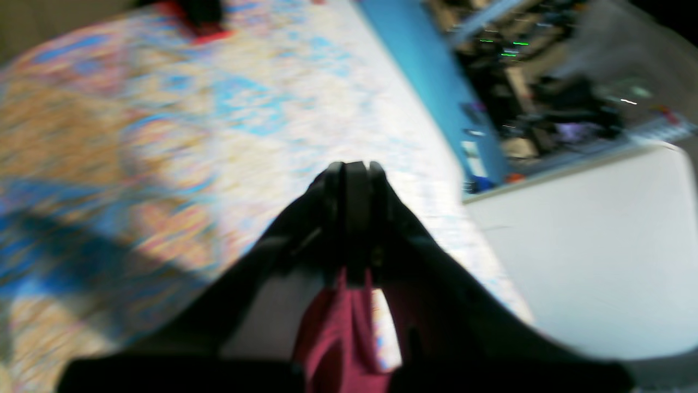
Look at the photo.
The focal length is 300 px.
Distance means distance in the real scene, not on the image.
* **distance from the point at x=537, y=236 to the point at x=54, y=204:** 93 cm
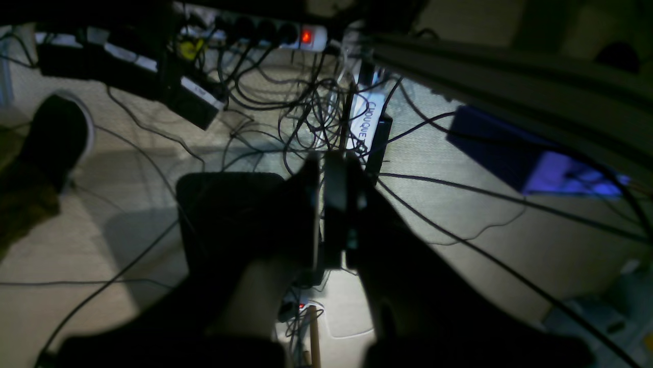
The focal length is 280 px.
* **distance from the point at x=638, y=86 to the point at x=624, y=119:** 2 cm
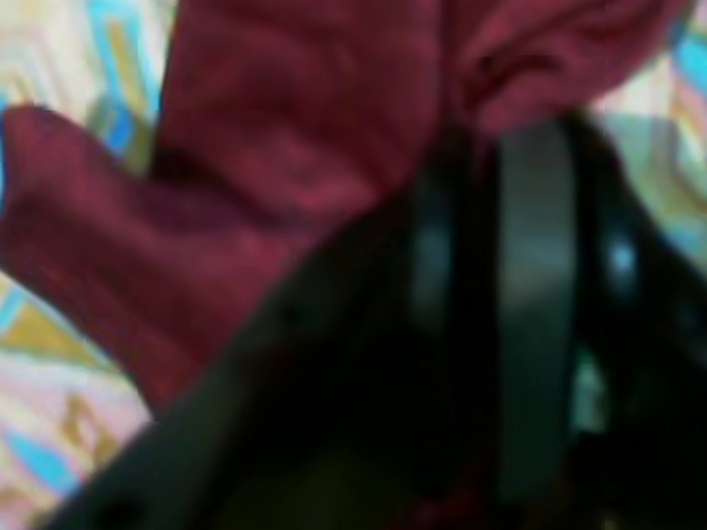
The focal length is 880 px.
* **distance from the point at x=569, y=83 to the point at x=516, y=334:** 3 cm
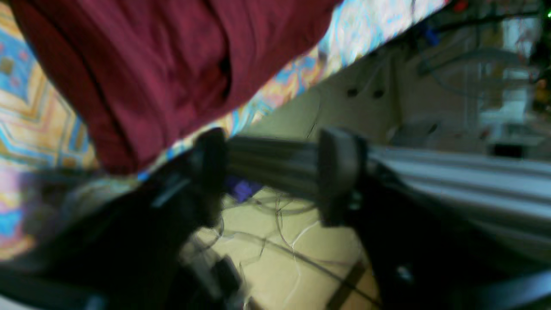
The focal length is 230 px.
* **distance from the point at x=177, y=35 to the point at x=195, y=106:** 4 cm
